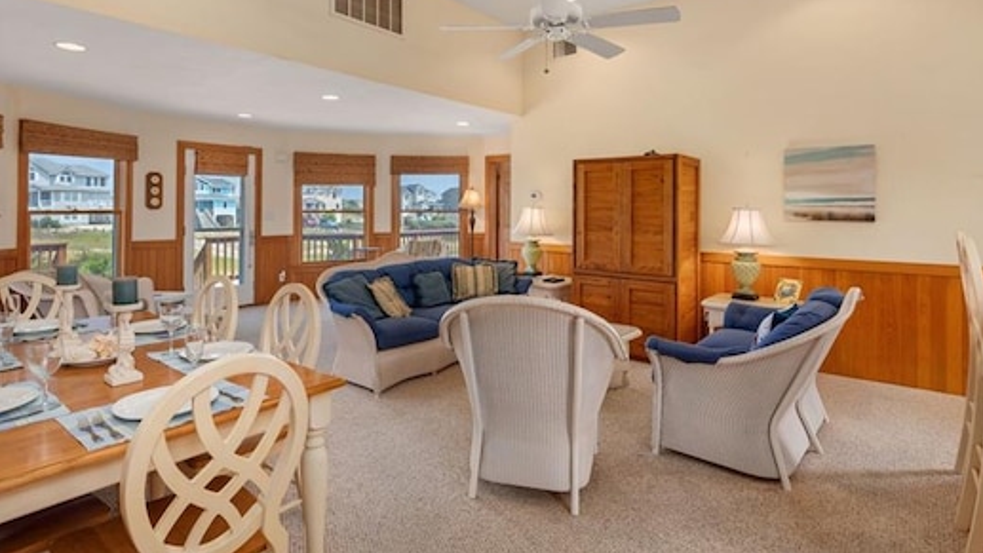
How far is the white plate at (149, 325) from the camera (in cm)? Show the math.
Opposite edges: (132, 328), (163, 325)
Real size ≈ 15.3 cm
Size in pixels = √((163 − 132)² + (328 − 325)²) = 31 px
Focal length ≈ 530 px
Distance from the camera = focal length × real size ÷ size in pixels = 530 × 15.3 ÷ 31 = 261.6 cm
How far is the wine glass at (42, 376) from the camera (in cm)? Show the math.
Opposite edges: (34, 343), (57, 404)
Real size ≈ 21.7 cm
Size in pixels = √((57 − 34)² + (404 − 343)²) = 65 px
Distance from the camera = focal length × real size ÷ size in pixels = 530 × 21.7 ÷ 65 = 176.9 cm
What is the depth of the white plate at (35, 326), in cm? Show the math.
Opposite edges: (13, 328), (58, 324)
Real size ≈ 22.2 cm
Size in pixels = √((58 − 13)² + (328 − 324)²) = 45 px
Distance from the camera = focal length × real size ÷ size in pixels = 530 × 22.2 ÷ 45 = 261.5 cm
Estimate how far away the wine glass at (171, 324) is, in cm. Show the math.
Opposite edges: (168, 300), (173, 350)
Real size ≈ 20.7 cm
Size in pixels = √((173 − 168)² + (350 − 300)²) = 50 px
Distance from the camera = focal length × real size ÷ size in pixels = 530 × 20.7 ÷ 50 = 219.4 cm
